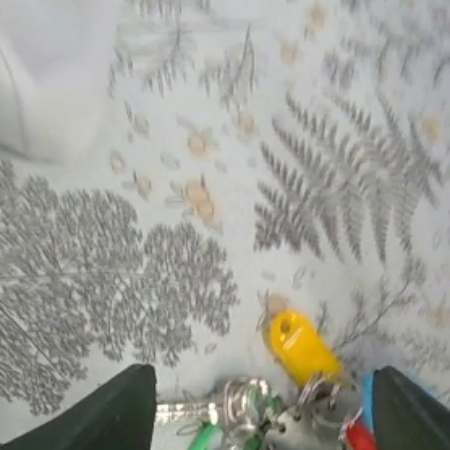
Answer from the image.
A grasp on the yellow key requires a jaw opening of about 0.8 in.
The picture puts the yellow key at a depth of 10.7 in.
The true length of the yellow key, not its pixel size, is 1.2 in.
